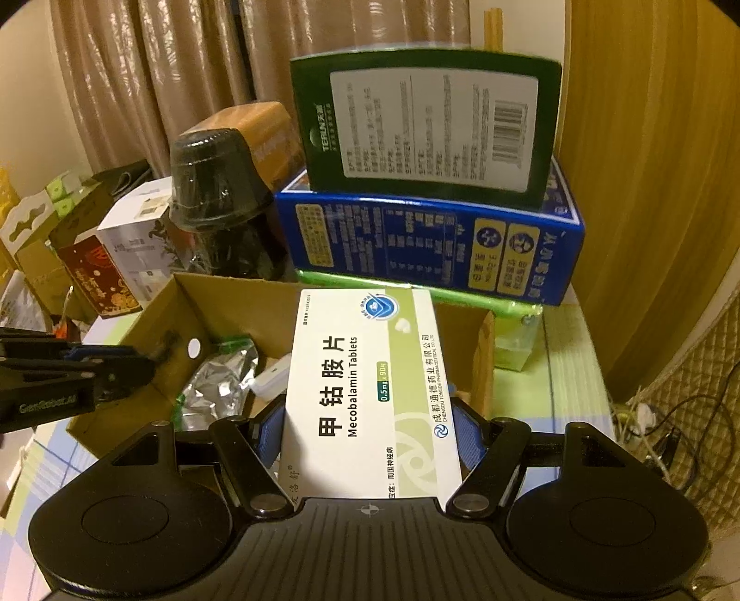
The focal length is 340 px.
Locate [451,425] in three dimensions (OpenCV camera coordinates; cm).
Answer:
(3.0, 3.9, 12.1)

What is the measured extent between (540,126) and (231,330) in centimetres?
37.5

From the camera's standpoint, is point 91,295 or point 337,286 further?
point 91,295

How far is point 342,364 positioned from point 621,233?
0.544 m

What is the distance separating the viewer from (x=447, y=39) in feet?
2.758

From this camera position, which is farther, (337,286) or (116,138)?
(116,138)

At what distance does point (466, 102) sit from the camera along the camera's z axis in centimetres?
20.1

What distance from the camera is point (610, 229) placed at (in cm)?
44.4

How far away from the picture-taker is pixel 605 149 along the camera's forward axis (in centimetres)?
35.5

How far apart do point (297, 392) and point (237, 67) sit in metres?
1.343

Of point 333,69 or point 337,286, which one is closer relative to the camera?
point 333,69

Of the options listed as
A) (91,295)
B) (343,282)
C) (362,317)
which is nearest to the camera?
(362,317)

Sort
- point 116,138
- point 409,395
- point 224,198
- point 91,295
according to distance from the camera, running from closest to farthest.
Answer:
point 409,395
point 224,198
point 91,295
point 116,138

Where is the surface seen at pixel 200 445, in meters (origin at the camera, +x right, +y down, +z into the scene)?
(-0.045, 0.034, 0.081)

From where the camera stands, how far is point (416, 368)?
138mm

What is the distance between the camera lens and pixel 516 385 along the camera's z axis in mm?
356

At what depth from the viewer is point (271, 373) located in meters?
0.352

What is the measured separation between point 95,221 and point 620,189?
1478 mm

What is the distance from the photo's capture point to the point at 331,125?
243mm

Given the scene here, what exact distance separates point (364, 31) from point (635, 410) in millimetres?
1359

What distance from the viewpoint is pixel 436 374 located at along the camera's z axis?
0.136 metres

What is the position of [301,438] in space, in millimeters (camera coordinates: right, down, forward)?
(-24, 43, 118)

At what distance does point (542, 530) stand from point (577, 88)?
483 mm
